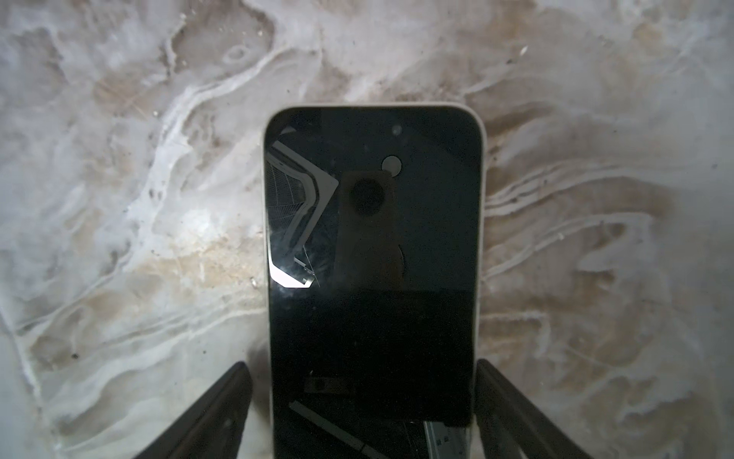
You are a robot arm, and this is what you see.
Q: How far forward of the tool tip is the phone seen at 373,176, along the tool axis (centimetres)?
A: 1.8 cm
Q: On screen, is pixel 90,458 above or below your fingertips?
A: below
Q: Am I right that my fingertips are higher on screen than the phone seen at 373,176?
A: no
